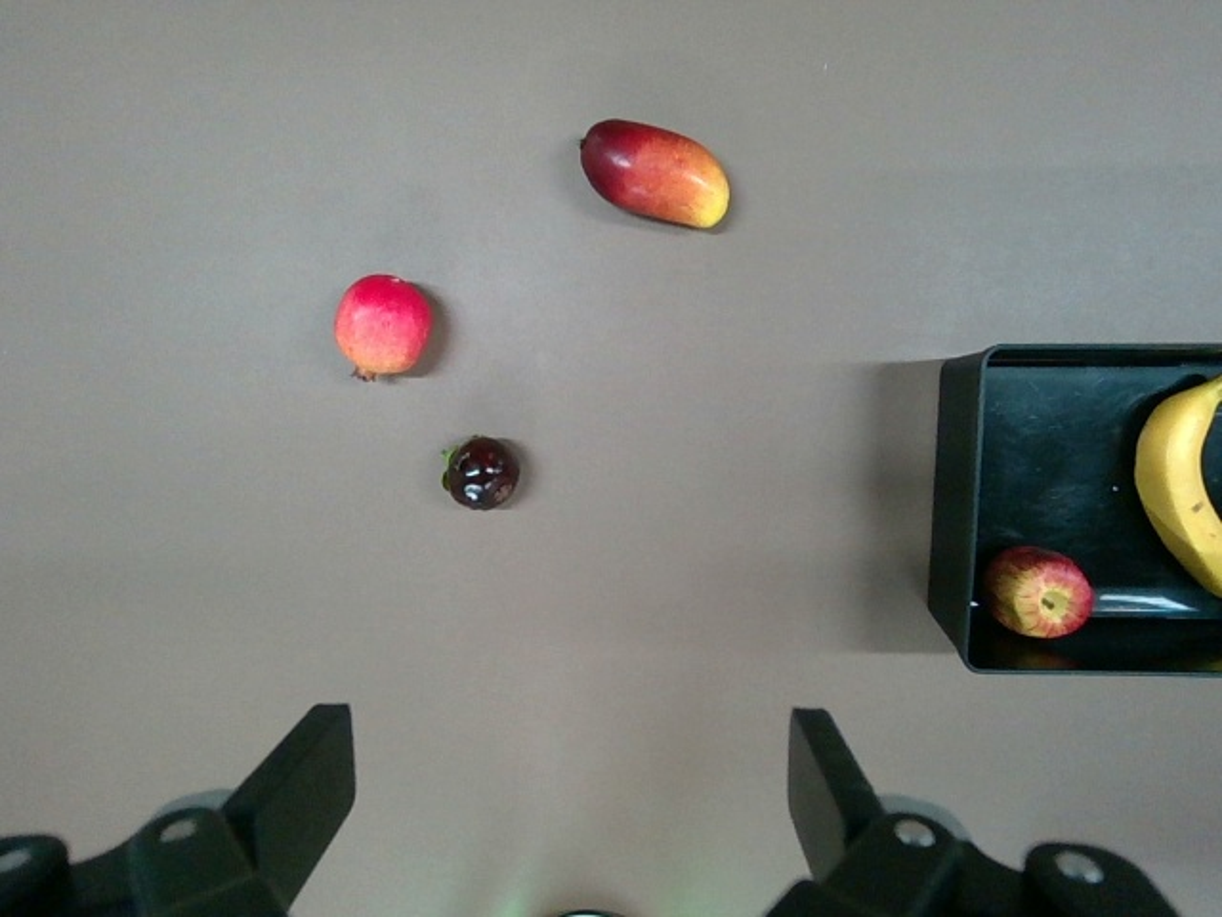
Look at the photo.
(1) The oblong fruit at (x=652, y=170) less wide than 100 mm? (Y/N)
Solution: Y
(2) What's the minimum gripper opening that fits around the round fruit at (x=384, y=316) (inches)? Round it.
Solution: Approximately 3 in
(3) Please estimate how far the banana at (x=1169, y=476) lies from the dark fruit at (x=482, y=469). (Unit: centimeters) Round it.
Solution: Approximately 54 cm
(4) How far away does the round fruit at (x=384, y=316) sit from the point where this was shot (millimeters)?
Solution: Approximately 570 mm
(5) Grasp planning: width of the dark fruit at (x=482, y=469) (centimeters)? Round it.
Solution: Approximately 6 cm
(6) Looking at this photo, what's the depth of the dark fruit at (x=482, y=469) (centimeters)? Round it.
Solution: Approximately 60 cm
